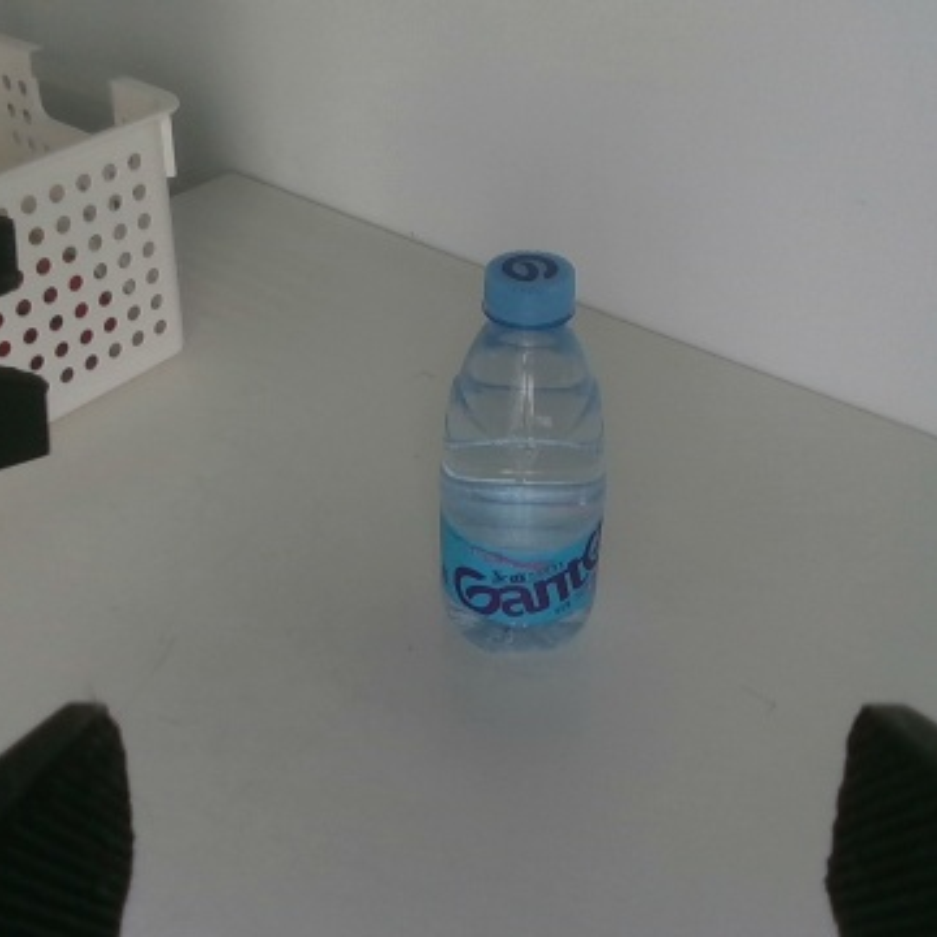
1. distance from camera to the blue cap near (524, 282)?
Estimated at 40.4 centimetres.
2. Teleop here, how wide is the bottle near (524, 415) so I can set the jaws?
5.9 centimetres or so.
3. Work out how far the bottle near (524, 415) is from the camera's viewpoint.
42.4 centimetres from the camera.
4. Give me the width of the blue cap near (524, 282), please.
Looks like 3.0 centimetres.
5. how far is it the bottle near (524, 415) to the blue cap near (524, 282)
Approximately 4.9 centimetres.
